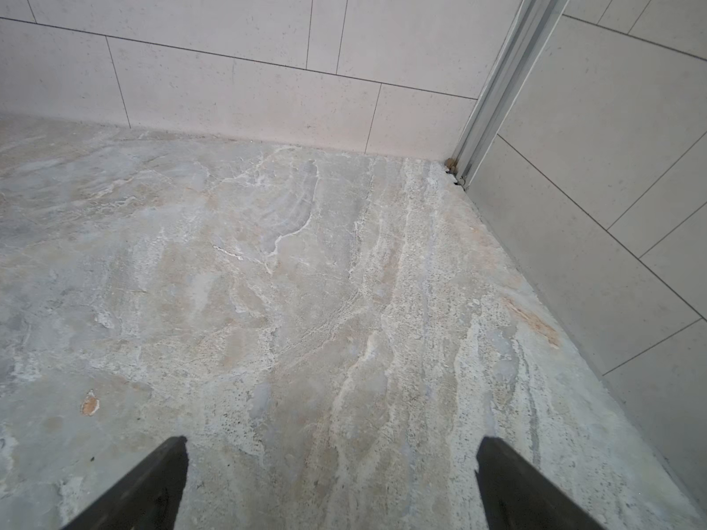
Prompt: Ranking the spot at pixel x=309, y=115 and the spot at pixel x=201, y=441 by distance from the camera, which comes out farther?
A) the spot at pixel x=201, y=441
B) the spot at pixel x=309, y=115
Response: B) the spot at pixel x=309, y=115

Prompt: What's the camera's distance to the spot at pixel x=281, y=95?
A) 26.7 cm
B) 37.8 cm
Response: B) 37.8 cm

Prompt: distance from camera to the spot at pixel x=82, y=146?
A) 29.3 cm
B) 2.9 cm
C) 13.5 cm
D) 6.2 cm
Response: A) 29.3 cm

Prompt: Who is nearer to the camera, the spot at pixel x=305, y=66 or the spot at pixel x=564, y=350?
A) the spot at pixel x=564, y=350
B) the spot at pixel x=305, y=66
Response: A) the spot at pixel x=564, y=350

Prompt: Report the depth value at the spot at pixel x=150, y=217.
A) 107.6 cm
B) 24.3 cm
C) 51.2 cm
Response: B) 24.3 cm

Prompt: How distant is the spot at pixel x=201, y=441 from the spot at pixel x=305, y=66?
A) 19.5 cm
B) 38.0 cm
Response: B) 38.0 cm

